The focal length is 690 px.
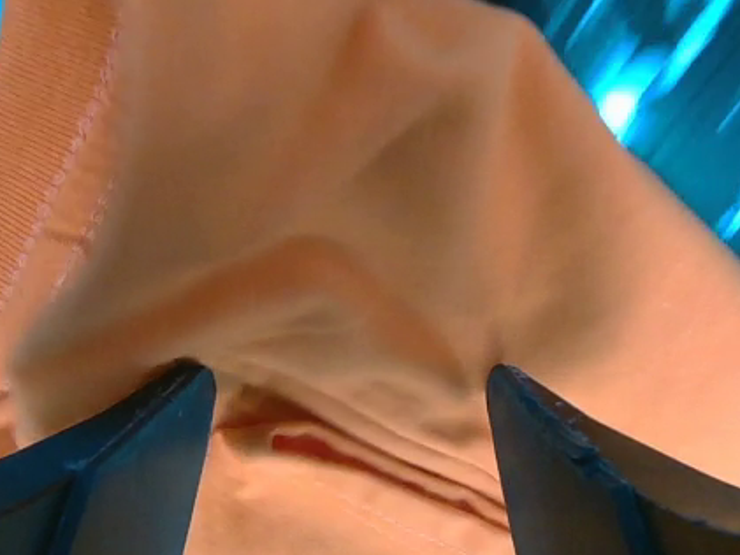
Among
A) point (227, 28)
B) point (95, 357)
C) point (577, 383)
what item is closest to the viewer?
point (227, 28)

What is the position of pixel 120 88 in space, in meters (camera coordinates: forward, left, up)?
(0.110, 0.040, 0.030)

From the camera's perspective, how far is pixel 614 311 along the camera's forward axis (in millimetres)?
147

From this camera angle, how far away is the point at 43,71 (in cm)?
11.1

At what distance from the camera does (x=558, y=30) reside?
12.1 cm

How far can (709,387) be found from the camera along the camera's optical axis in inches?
6.54

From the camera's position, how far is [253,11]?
0.356 feet

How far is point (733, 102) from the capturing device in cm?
13.2

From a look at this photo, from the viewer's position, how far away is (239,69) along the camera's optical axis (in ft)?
0.366

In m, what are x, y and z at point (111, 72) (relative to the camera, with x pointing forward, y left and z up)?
(0.110, 0.042, 0.033)

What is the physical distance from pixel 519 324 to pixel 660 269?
0.032 meters

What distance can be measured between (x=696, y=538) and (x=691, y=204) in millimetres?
98

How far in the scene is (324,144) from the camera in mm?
122

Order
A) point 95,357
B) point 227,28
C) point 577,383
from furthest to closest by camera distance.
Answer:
point 577,383
point 95,357
point 227,28

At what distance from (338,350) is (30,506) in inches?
2.96

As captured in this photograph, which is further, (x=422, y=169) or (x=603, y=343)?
(x=603, y=343)

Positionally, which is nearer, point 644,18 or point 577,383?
point 644,18

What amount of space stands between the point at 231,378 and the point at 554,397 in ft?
0.218

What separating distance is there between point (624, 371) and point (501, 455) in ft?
0.124

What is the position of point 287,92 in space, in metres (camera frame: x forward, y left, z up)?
(0.116, 0.014, 0.031)

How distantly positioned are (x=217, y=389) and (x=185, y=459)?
21 millimetres

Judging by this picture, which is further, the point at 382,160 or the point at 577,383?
the point at 577,383

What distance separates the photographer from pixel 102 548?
0.089 metres
